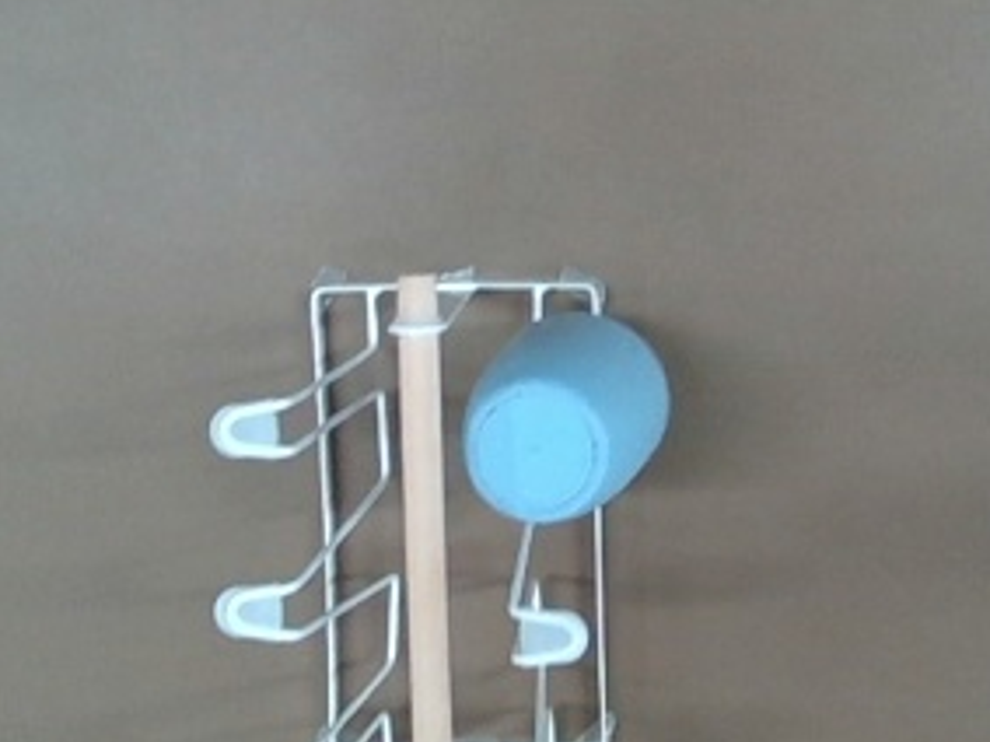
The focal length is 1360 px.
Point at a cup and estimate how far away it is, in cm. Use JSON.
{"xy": [561, 411], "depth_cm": 48.0}
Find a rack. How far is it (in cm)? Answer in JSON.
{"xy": [418, 607], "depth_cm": 47.2}
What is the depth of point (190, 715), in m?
0.652
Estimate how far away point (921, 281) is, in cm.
64.2
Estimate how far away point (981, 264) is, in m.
0.642
